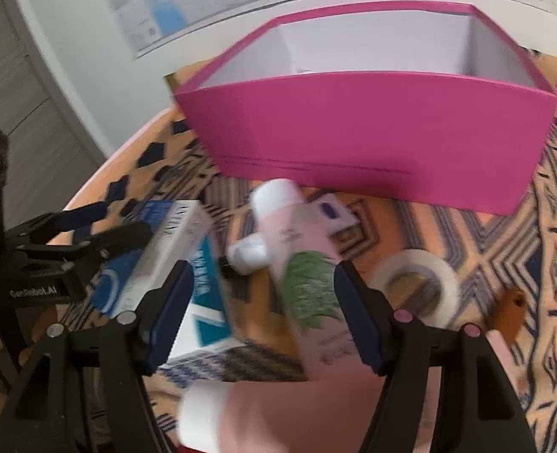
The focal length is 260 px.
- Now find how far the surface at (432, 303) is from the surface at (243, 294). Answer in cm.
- 11.9 centimeters
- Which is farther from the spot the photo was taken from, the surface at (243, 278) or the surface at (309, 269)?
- the surface at (243, 278)
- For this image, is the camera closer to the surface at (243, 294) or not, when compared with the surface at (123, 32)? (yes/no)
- yes
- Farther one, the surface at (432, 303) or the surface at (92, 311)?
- the surface at (92, 311)
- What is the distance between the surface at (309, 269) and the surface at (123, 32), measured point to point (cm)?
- 82.9 centimeters
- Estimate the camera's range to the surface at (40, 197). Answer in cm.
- 88.7 centimeters
